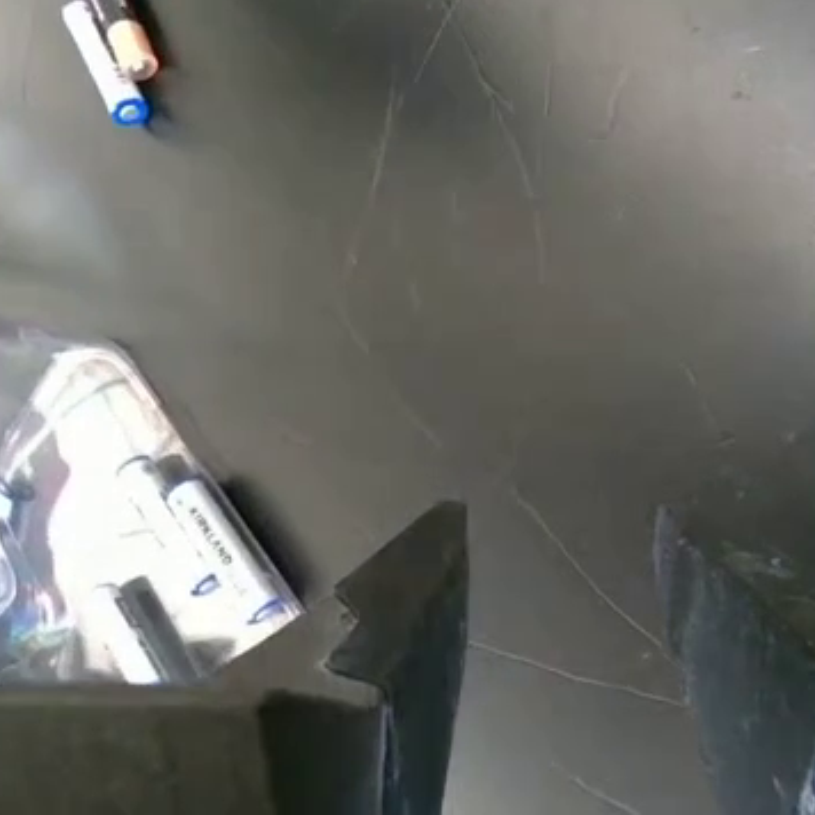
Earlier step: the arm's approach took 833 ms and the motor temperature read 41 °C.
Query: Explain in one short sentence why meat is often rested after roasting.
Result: Resting lets the juices redistribute, so the meat stays moist when it is cut.
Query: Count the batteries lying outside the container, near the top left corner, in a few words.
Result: Two batteries
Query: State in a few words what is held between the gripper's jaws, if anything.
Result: Nothing, the jaws are empty
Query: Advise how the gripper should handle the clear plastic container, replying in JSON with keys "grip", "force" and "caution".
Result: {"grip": "pinch one rim or side wall", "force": "light", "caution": "keep it level so the contents don't spill"}
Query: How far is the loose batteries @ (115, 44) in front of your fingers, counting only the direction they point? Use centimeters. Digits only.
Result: 14.8
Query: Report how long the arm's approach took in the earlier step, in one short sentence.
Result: The arm's approach took 833 ms.
